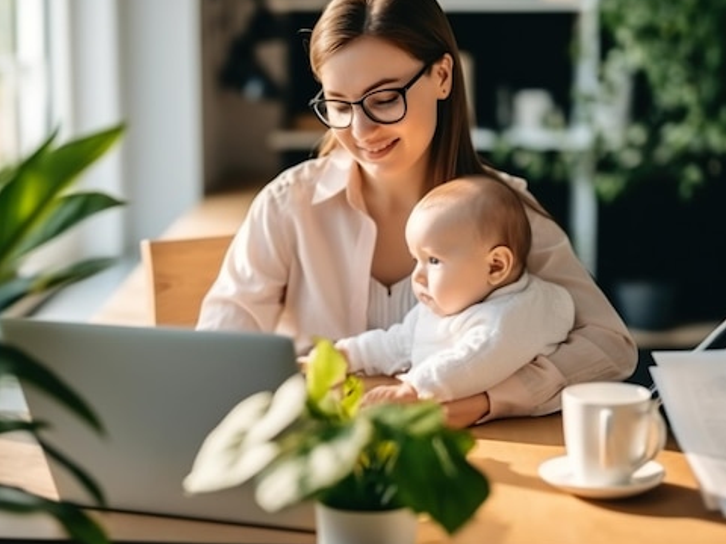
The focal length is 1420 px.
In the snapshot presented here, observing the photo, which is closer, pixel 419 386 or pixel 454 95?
pixel 419 386

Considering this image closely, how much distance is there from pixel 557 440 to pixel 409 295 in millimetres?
489

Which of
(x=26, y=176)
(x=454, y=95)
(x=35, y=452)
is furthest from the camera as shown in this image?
(x=454, y=95)

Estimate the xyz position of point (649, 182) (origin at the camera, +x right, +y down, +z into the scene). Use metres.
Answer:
(0.92, -0.29, 4.57)

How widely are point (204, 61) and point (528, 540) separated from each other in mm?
3049

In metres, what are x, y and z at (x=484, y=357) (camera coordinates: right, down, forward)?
(0.14, 0.10, 1.65)

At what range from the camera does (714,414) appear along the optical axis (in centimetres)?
149

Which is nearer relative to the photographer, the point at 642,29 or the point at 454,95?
the point at 454,95

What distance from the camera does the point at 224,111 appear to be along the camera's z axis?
4562 mm

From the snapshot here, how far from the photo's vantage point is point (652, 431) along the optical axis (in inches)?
54.0

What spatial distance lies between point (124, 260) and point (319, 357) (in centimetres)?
264

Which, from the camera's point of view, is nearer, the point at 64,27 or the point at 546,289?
the point at 546,289

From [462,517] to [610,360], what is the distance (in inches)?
31.7

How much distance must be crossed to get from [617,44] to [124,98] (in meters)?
1.60

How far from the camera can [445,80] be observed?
1.99 m

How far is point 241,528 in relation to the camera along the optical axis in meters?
1.33

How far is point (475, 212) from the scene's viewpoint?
1.69 meters

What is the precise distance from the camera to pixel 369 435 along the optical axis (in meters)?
1.01

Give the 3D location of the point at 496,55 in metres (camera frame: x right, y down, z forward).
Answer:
(0.44, -0.72, 4.71)

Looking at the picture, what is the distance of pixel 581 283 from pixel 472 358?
28 centimetres

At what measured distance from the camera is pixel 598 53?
4.47 meters

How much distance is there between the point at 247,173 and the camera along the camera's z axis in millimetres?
4576

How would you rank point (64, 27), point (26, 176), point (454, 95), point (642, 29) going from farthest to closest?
point (642, 29)
point (64, 27)
point (454, 95)
point (26, 176)
